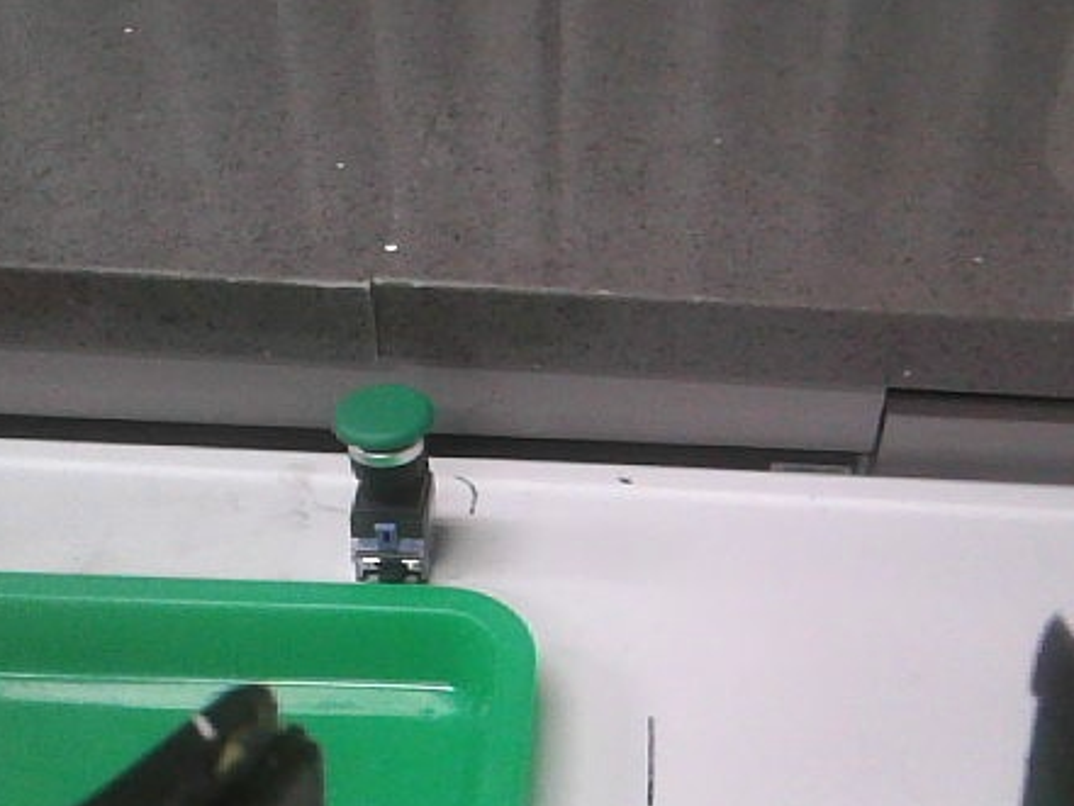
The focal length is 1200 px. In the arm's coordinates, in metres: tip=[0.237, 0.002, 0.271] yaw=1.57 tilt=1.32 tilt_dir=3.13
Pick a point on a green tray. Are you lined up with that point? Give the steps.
Green tray: pixel (478, 685)
Where the gripper would land if it went straight down: below the image
Error right in the image ~ -0.061 m
Error up in the image ~ 0.229 m
Image right, in the arm's axes = (cos(yaw), sin(yaw)) = (cos(1.57), sin(1.57)) = (0.001, 1.000)
Image up, in the arm's axes = (-sin(yaw), cos(yaw)) = (-1.000, 0.001)
Move = error right * image right + error up * image up = -0.061 * (0.001, 1.000) + 0.229 * (-1.000, 0.001) = (-0.229, -0.061) m
New position = tip + move = (0.237, 0.002) + (-0.229, -0.061) = (0.008, -0.059) m
Length of the move = sqrt((-0.229)**2 + (-0.061)**2) = 0.237 m
Lined up (within 0.02 m)? 0.237 >= 0.02, so no
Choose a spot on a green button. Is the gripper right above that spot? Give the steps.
Green button: pixel (383, 420)
Where the gripper would land if it went straight down: below the image
Error right in the image ~ -0.099 m
Error up in the image ~ 0.299 m
Image right, in the arm's axes = (cos(yaw), sin(yaw)) = (cos(1.57), sin(1.57)) = (0.001, 1.000)
Image up, in the arm's axes = (-sin(yaw), cos(yaw)) = (-1.000, 0.001)
Move = error right * image right + error up * image up = -0.099 * (0.001, 1.000) + 0.299 * (-1.000, 0.001) = (-0.299, -0.099) m
New position = tip + move = (0.237, 0.002) + (-0.299, -0.099) = (-0.062, -0.097) m
Length of the move = sqrt((-0.299)**2 + (-0.099)**2) = 0.315 m
Lined up (within 0.02 m)? 0.315 >= 0.02, so no
